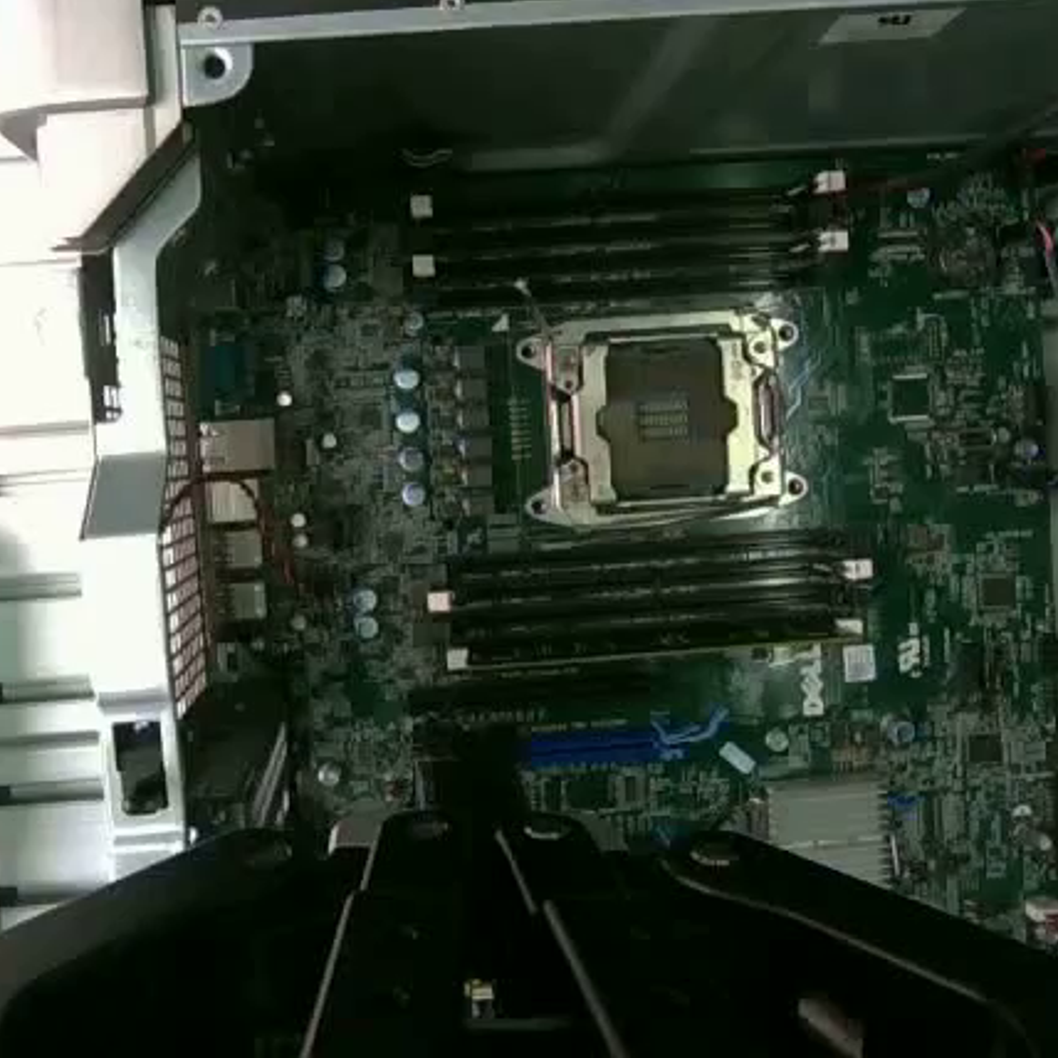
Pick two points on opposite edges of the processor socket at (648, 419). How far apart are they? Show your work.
Actual size ≈ 8.4 cm
Edges: (547, 426), (779, 411)
Size in pixels = √((779 − 547)² + (426 − 411)²) = 232 px
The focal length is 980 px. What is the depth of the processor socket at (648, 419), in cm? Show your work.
Depth = focal length × actual size / size in pixels = 980 × 8.4 / 232 = 35.5 cm
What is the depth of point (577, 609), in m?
0.351
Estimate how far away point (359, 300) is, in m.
0.348
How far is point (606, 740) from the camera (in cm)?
35.4
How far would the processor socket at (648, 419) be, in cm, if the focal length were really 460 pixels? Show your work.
Depth = focal length × actual size / size in pixels = 460 × 8.4 / 232 = 16.7 cm
